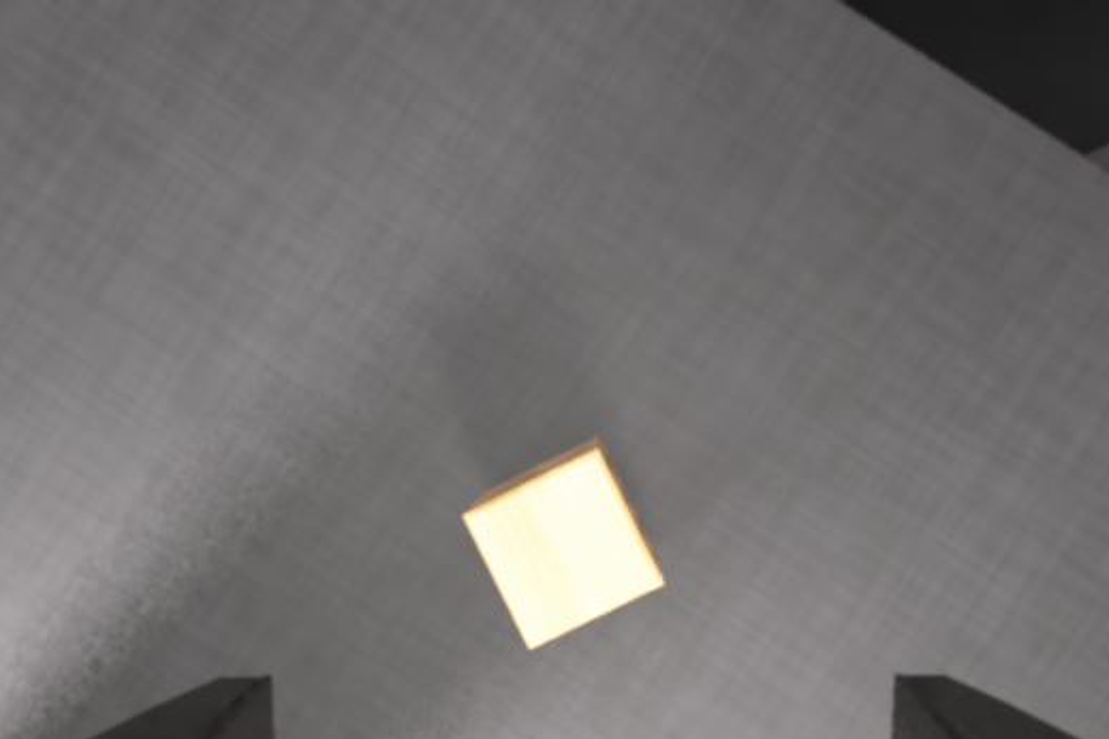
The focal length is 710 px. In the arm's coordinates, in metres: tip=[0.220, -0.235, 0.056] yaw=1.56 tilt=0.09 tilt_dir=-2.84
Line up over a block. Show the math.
Block: pixel (565, 543)
Going straight down, the gripper lands at: (595, 535)
Gap right in the picture ≈ -0.009 m
Gap up in the picture ≈ -0.003 m
Picture right, in the arm's axes = (cos(yaw), sin(yaw)) = (cos(1.56), sin(1.56)) = (0.011, 1.000)
Picture up, in the arm's axes = (-sin(yaw), cos(yaw)) = (-1.000, 0.011)
Move = gap right * picture right + gap up * picture up = -0.009 * (0.011, 1.000) + (-0.003) * (-1.000, 0.011) = (0.003, -0.009) m
New position = tip + move = (0.220, -0.235) + (0.003, -0.009) = (0.223, -0.244) m
Length of the move = sqrt(0.003^2 + (-0.009)^2) = 0.009 m
Lined up before moving (within 0.02 m)? 0.009 < 0.02, so yes
